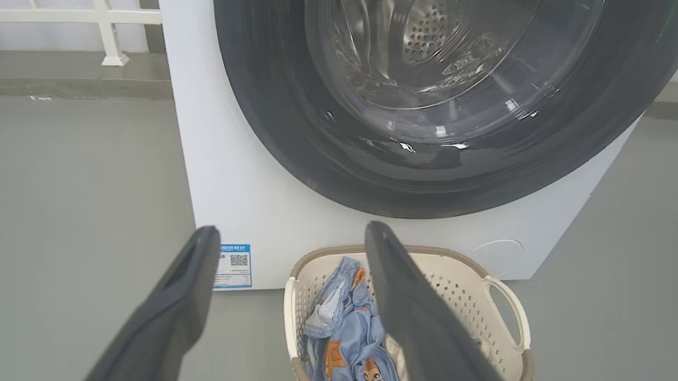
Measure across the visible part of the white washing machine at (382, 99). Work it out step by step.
Real size ≈ 50.8 cm
Edge pixels: (175, 99), (652, 99)
Size in the image = 652 - 175 = 477 px
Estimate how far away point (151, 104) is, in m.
1.03
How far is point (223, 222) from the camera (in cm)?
48.7
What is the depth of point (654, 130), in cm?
122.4
